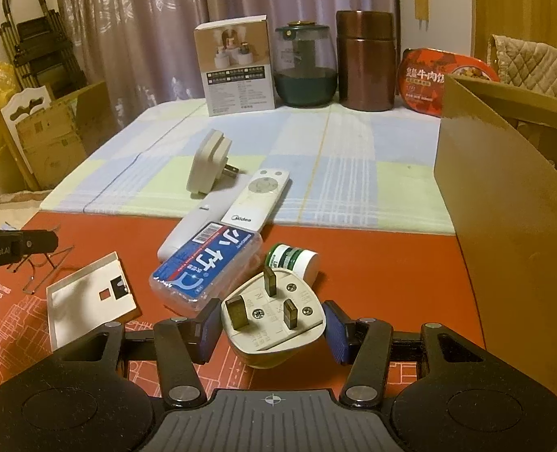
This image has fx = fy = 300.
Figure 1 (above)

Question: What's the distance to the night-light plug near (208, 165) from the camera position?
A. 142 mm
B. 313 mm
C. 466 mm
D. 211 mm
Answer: B

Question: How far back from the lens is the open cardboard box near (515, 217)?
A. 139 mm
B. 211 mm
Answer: A

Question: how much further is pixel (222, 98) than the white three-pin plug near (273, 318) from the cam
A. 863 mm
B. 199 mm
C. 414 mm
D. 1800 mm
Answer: C

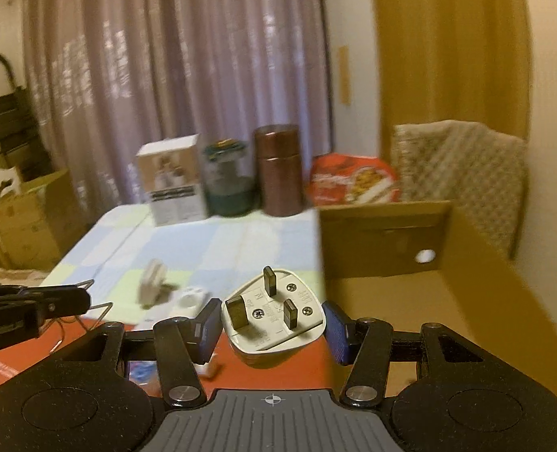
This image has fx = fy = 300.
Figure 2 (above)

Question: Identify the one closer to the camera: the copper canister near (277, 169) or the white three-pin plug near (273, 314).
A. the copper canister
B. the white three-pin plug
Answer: B

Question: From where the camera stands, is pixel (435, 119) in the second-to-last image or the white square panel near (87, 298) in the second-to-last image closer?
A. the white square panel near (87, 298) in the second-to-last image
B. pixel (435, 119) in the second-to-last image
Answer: A

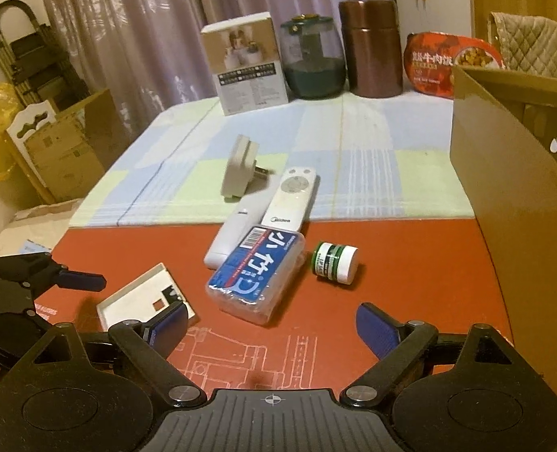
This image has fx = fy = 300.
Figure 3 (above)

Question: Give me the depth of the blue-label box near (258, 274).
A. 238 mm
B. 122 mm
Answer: A

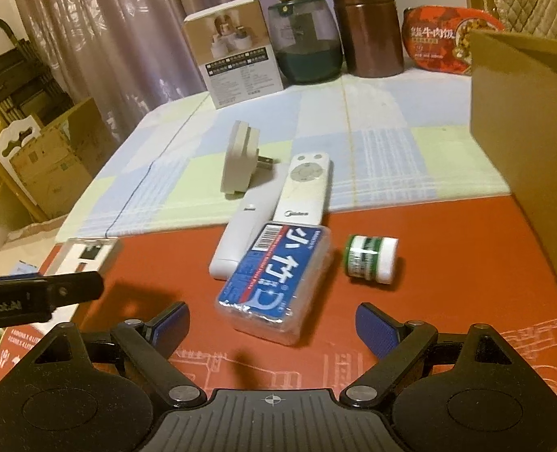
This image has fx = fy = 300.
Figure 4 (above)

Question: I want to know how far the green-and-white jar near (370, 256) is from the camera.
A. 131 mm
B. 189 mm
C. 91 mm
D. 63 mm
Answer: B

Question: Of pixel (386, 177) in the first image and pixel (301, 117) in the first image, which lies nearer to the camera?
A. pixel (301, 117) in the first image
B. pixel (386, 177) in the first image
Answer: B

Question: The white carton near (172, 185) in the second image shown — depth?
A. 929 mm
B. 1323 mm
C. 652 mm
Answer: C

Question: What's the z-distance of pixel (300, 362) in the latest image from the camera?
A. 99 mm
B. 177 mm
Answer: B

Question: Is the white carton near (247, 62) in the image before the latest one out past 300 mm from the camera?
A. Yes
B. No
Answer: A

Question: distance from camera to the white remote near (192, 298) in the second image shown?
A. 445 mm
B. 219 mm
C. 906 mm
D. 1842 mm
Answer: A

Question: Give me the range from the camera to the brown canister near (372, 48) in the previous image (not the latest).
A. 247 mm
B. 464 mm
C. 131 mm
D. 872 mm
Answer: B

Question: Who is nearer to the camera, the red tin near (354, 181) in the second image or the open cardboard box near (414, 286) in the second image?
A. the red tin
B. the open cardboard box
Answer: B

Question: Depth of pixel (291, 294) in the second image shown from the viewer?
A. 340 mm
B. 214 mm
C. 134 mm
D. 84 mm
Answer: C

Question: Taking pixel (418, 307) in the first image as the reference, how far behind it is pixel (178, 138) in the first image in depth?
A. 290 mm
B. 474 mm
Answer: A

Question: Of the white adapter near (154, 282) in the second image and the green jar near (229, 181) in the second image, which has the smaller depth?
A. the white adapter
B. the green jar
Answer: A

